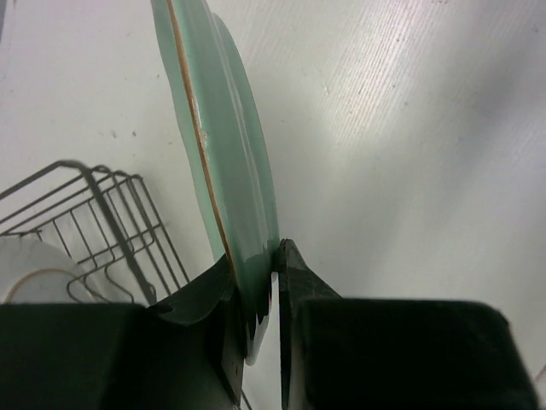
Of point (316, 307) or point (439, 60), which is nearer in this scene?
point (316, 307)

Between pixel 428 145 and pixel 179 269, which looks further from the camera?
pixel 179 269

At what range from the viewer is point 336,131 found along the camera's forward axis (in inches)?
12.51

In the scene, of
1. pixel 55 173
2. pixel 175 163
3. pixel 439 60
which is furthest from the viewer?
pixel 55 173

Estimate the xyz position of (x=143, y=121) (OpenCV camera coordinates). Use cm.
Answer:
(-14.5, -9.6, 36.4)

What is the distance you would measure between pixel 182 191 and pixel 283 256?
0.274 metres

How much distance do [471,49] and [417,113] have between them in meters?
0.065

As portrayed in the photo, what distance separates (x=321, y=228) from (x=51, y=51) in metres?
0.364

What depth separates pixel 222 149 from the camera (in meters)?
0.105

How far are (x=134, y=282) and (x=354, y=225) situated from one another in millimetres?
270

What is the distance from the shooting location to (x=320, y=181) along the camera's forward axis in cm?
33.0

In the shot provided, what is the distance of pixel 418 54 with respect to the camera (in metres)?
0.289

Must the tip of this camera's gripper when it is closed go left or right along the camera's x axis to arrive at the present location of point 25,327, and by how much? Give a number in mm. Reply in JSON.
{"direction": "left", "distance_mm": 19}

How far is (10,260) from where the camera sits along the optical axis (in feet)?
0.959

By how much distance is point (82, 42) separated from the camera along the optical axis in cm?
36.5

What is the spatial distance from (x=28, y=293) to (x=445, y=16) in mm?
429

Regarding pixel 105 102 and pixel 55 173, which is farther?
pixel 55 173

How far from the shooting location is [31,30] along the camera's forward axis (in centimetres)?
37.8

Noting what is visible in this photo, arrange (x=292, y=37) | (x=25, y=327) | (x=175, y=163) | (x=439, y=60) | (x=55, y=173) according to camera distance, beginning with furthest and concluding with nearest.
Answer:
(x=55, y=173) → (x=175, y=163) → (x=292, y=37) → (x=439, y=60) → (x=25, y=327)

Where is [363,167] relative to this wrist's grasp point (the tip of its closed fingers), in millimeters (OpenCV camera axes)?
(89, -56, 169)

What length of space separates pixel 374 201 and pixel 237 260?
0.780 ft

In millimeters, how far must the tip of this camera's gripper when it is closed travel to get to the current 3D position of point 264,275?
27

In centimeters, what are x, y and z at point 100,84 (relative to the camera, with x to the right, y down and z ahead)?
(-19.6, -14.0, 36.9)

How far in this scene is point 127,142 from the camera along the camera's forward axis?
37.4cm

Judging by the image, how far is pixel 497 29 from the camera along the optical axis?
27.2 centimetres

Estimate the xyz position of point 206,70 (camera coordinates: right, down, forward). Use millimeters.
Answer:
(-21, -43, 103)

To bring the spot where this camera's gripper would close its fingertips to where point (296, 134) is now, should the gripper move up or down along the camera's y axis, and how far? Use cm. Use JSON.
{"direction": "up", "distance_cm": 9.0}
